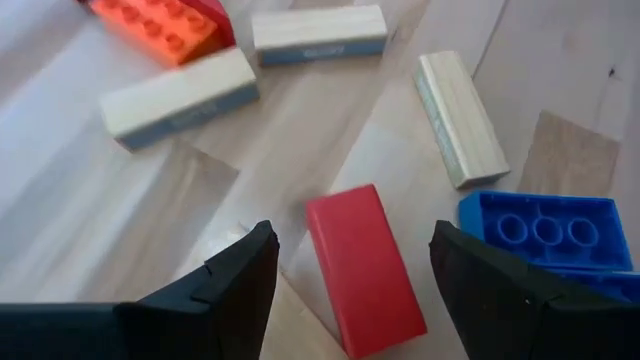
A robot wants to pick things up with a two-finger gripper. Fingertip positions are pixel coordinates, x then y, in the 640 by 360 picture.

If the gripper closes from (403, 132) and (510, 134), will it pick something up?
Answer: Yes

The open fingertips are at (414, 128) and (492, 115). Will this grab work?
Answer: Yes

